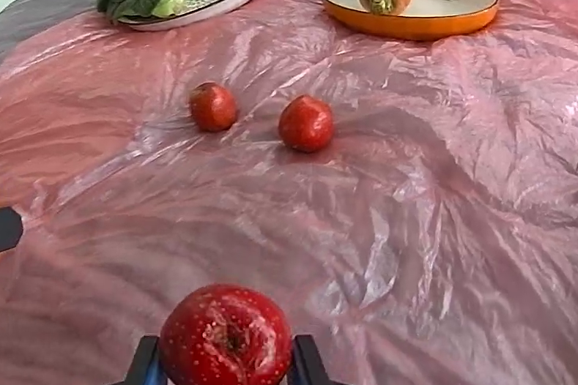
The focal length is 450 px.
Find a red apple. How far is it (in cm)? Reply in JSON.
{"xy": [224, 346], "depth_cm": 10.0}
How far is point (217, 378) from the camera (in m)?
0.098
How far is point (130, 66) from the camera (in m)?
0.356
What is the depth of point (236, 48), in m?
0.346
